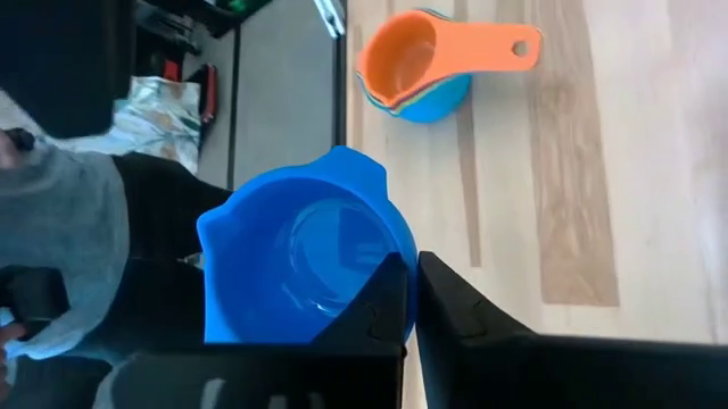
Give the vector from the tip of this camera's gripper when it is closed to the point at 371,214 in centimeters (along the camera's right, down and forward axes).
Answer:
(-1.0, -1.6, 1.9)

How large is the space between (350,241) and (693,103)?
0.237m

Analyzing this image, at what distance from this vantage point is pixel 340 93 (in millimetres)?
418

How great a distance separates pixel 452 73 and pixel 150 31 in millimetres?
2574

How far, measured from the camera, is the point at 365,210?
0.128m

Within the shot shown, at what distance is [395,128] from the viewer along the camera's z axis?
360 millimetres

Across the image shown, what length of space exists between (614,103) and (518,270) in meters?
0.133

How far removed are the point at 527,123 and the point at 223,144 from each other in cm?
204.3

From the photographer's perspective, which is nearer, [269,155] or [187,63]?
[269,155]

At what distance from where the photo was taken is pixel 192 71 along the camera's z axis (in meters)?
2.311

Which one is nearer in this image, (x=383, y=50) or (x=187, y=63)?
(x=383, y=50)

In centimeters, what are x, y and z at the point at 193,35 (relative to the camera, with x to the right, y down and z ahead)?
(-119.9, -117.1, 248.7)

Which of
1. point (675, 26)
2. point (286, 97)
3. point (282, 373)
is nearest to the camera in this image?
point (282, 373)

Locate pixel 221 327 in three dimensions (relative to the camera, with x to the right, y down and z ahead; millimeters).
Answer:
(-46, 38, 115)

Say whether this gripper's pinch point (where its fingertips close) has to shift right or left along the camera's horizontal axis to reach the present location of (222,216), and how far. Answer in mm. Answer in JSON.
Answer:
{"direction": "left", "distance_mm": 58}

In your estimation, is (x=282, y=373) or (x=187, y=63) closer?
(x=282, y=373)

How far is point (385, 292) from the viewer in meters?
0.078

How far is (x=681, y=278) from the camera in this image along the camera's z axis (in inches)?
8.49

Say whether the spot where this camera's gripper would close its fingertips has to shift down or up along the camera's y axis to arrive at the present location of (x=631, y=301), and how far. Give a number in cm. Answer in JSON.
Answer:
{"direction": "down", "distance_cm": 4.1}

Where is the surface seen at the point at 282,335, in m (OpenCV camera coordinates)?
(-0.029, 0.043, 0.123)

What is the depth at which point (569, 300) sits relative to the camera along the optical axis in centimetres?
25.1

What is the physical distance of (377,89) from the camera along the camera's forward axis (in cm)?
31.2

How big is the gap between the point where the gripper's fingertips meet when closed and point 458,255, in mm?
206

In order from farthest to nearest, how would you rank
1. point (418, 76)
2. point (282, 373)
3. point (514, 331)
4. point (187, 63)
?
point (187, 63) > point (418, 76) > point (514, 331) > point (282, 373)

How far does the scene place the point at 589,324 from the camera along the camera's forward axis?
24.1cm

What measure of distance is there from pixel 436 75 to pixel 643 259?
7.21 inches

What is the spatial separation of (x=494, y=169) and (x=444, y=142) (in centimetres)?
5.3
